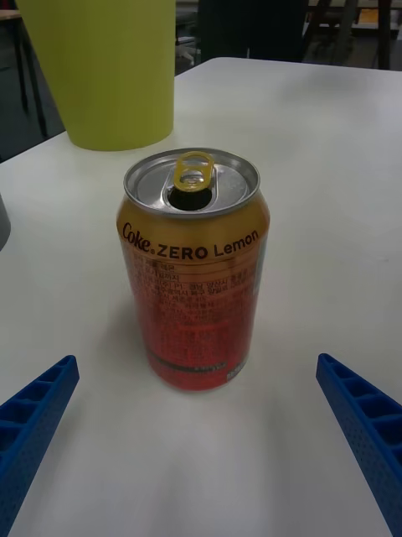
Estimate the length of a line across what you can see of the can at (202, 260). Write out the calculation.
Physical span ≈ 12.9 cm
Edges: (176, 149), (230, 380)
Span in the image = √((230 - 176)² + (380 - 149)²) = 237 px
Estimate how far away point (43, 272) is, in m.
0.272
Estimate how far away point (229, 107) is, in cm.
57.4
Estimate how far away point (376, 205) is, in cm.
33.6
